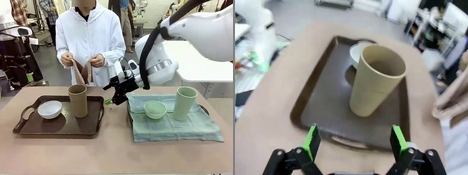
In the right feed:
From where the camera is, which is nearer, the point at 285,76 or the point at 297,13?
the point at 285,76

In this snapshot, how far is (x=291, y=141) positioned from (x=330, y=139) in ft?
0.285

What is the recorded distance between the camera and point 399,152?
0.095 meters

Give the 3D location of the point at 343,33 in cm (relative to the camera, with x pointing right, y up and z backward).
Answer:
(-4.3, 25.1, -54.9)

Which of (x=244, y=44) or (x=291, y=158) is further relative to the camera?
(x=244, y=44)

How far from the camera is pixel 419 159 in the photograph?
0.272 feet

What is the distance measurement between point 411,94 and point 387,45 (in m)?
0.272

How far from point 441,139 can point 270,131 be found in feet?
1.558

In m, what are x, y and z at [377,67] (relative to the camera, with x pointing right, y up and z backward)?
(0.051, 0.050, -0.275)

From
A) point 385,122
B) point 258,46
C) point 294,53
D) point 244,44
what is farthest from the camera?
point 244,44

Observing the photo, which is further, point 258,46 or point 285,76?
point 258,46

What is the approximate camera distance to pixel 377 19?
3046mm

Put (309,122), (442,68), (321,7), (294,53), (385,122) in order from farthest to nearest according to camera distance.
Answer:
(321,7), (442,68), (294,53), (385,122), (309,122)

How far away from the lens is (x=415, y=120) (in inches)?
13.88

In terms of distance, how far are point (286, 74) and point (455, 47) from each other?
9.864ft

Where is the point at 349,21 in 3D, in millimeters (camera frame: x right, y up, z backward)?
(-78, 1491, -2596)

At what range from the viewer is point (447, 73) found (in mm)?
1890

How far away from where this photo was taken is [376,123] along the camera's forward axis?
318mm

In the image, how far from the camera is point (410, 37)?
2.795 m

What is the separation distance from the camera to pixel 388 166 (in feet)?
0.849

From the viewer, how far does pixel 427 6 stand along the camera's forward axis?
8.948 ft

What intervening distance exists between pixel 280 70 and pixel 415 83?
0.466m

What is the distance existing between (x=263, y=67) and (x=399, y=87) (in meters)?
0.601
